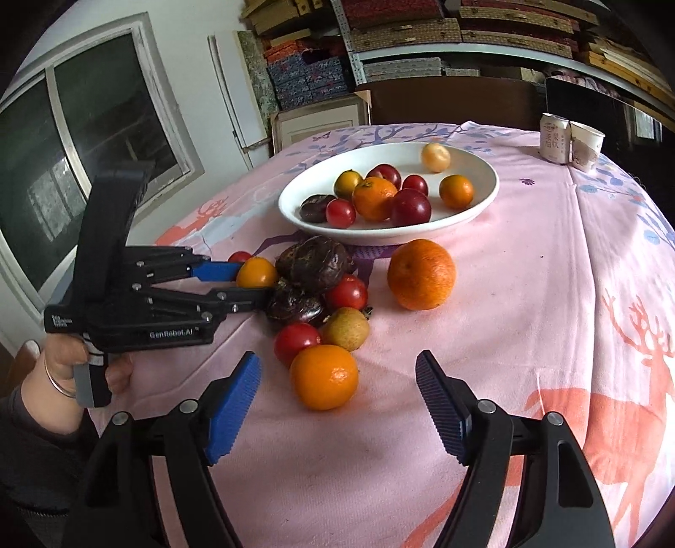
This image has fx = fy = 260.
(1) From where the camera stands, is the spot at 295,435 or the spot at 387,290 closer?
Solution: The spot at 295,435
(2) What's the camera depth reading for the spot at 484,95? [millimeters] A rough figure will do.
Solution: 765 mm
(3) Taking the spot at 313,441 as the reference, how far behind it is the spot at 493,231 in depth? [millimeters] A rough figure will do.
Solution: 93 mm
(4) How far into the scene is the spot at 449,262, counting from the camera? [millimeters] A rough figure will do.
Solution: 151 mm
